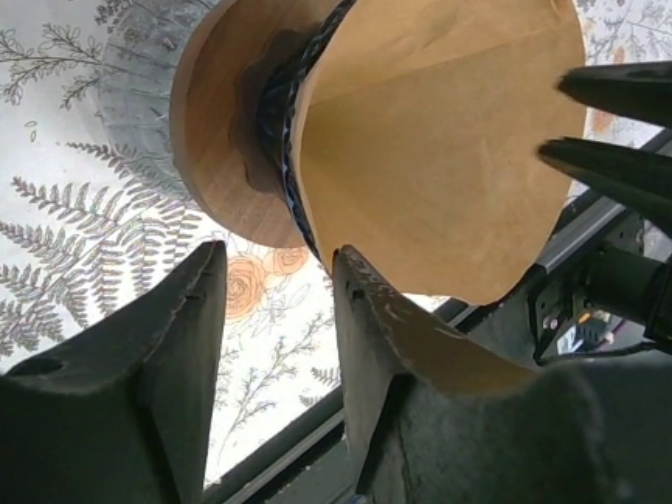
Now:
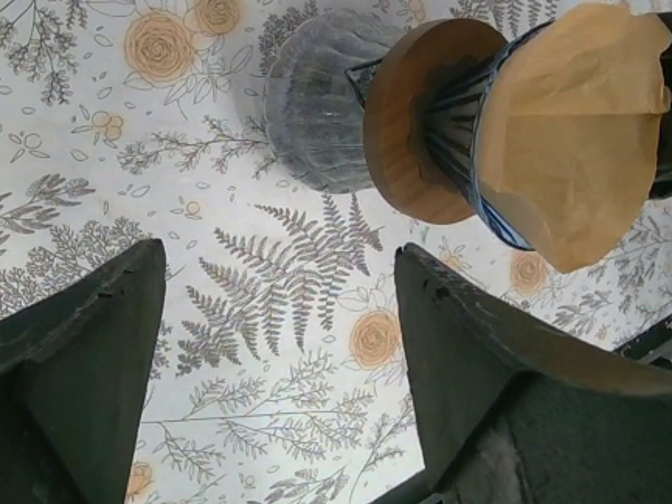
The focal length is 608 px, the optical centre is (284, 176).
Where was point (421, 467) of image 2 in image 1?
[296, 414]
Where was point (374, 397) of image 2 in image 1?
[240, 352]
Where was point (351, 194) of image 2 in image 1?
hidden
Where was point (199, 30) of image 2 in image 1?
out of view
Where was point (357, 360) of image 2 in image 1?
hidden
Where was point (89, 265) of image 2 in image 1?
out of view
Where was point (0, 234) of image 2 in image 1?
out of view
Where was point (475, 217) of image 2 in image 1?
hidden
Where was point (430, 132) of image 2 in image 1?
moved
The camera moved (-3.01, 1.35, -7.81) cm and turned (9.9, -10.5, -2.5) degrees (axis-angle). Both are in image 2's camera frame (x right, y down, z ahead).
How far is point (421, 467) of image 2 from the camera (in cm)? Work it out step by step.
Match in image 1: (296, 414)
Lens distortion: small
Without the rotation = (296, 414) rotated by (-9.9, 10.5, 2.5) degrees = (402, 555)
Parallax in y = 555 - 467 = 88 px
Pixels from centre = 555 - 176 = 379 px
Depth = (focal length × move down - pixels from centre × move ahead) / parallax = (608 × 1.35 - 379 × (-7.81)) / 88 = (820.8 - (-2959.99)) / 88 = 3780.79 / 88 = 43.0 cm
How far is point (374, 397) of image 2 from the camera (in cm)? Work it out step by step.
Match in image 1: (240, 352)
Lens distortion: small
Without the rotation = (240, 352) rotated by (-9.9, 10.5, 2.5) degrees = (342, 474)
Parallax in y = 474 - 397 = 77 px
Pixels from centre = 474 - 176 = 298 px
Depth = (focal length × move down - pixels from centre × move ahead) / parallax = (608 × 1.35 - 298 × (-7.81)) / 77 = (820.8 - (-2327.38)) / 77 = 3148.18 / 77 = 40.9 cm
